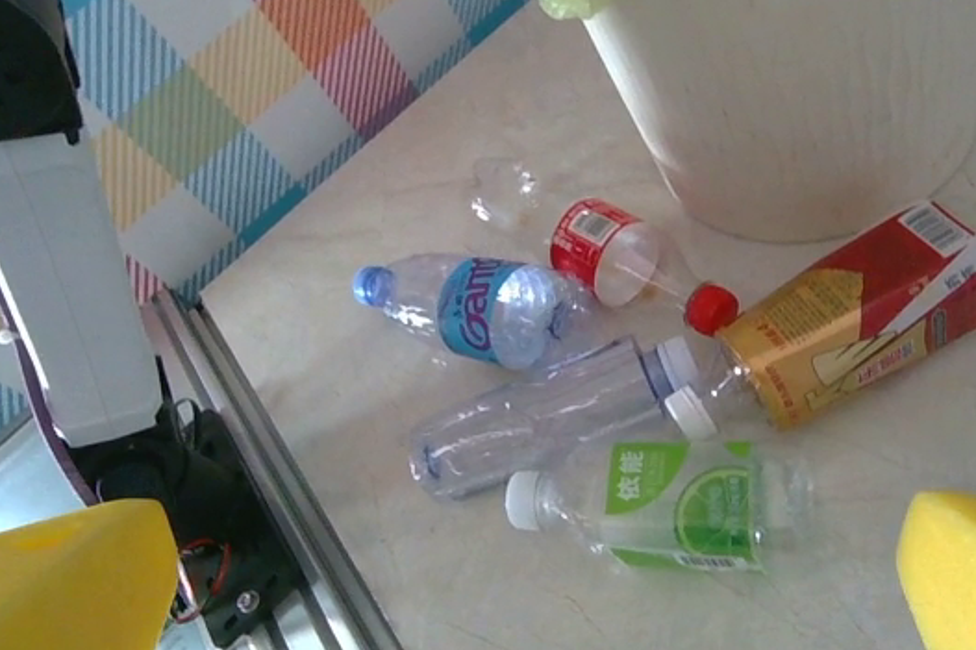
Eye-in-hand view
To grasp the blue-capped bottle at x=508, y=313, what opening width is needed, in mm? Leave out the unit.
67
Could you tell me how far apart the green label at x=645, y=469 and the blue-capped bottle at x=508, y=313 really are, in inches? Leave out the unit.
5.4
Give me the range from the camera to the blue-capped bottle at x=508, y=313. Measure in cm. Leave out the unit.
46.3
